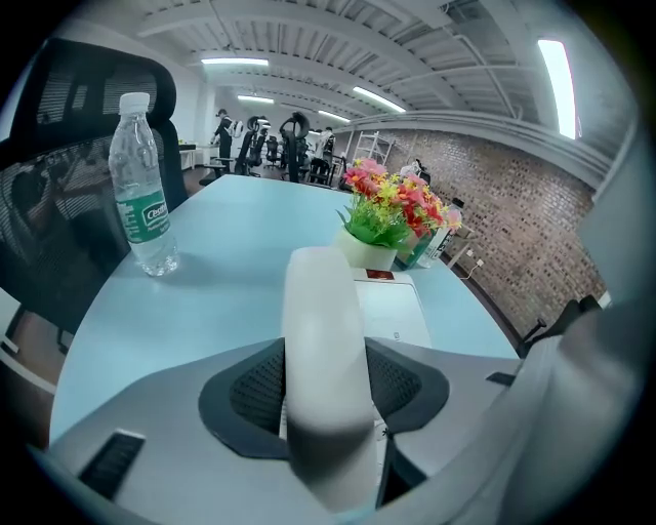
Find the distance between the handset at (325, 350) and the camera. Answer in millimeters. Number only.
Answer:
98
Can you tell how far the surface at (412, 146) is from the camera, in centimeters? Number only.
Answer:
302.9
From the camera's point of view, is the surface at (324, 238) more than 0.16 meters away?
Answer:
Yes
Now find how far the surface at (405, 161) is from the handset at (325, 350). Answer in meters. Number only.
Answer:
4.567
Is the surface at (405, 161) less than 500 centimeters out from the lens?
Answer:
Yes
